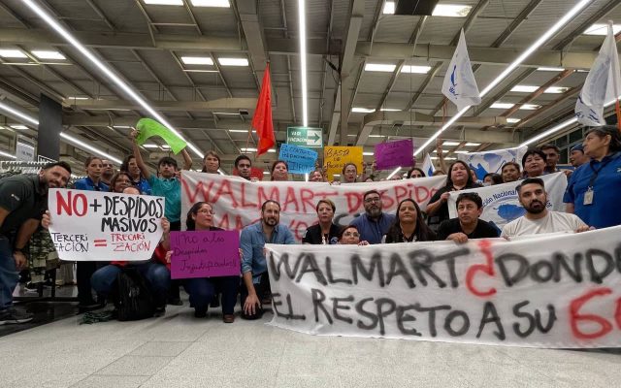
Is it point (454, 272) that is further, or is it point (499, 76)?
point (499, 76)

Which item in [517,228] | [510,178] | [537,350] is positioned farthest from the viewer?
[510,178]

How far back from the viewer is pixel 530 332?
8.41ft

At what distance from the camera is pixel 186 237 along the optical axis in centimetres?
334

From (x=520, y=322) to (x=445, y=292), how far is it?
19.2 inches

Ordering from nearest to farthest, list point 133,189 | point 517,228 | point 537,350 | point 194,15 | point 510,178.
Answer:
point 537,350, point 517,228, point 133,189, point 510,178, point 194,15

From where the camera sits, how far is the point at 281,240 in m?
3.67

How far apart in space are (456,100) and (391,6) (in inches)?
115

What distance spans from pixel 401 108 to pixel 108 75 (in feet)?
27.0

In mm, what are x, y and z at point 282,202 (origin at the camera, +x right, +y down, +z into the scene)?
(-318, 95, 4559)

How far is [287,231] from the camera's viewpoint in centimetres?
373

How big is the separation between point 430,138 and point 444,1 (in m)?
7.64

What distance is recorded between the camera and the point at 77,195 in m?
3.28

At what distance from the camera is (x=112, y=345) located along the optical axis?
2568 millimetres

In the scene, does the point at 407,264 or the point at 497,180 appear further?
the point at 497,180

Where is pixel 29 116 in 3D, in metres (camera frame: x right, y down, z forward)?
(-8.04, -2.21, 11.34)

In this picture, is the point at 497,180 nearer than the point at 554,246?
No

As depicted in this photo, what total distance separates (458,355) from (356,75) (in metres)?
8.72

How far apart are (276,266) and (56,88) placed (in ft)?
37.0

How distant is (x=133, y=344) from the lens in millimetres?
2594

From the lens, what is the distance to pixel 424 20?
7.46 m

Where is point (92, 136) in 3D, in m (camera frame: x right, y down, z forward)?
(-8.60, -2.28, 15.64)

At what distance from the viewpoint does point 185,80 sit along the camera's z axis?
10750 millimetres
